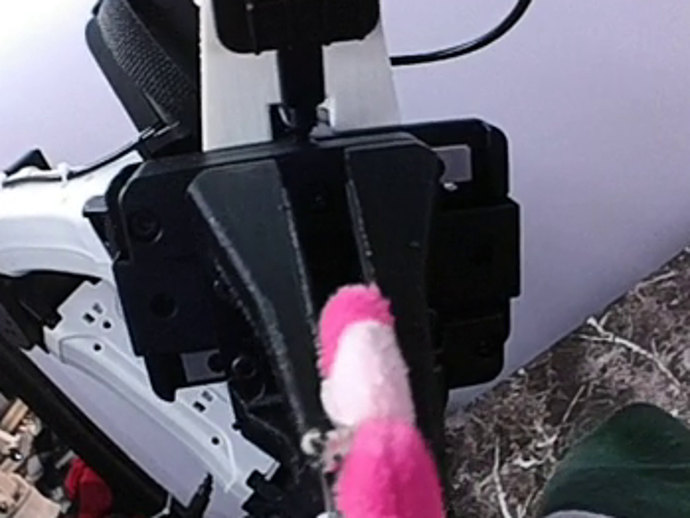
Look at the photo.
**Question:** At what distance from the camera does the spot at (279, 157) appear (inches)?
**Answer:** The spot at (279, 157) sits about 5.8 inches away.

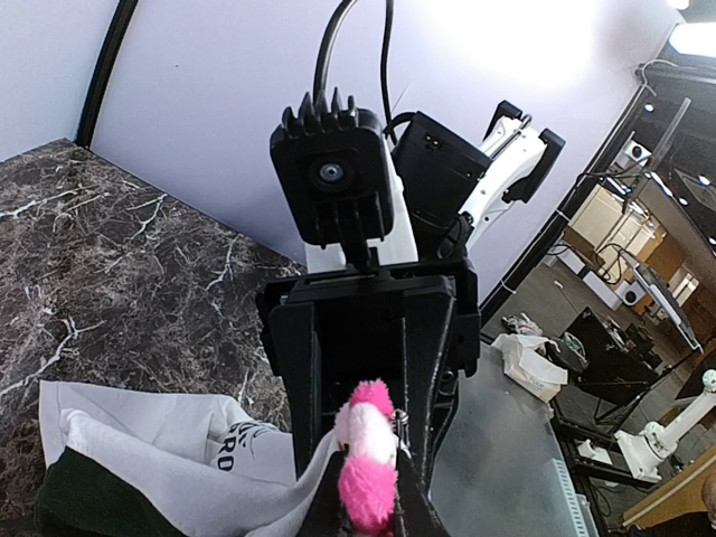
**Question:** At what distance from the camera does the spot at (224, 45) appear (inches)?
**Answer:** The spot at (224, 45) sits about 24.5 inches away.

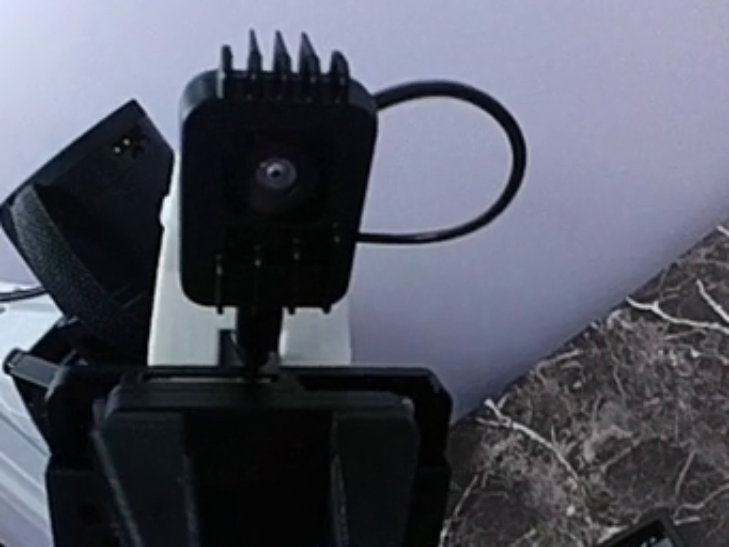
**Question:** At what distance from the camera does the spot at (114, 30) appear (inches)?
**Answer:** The spot at (114, 30) sits about 22.3 inches away.

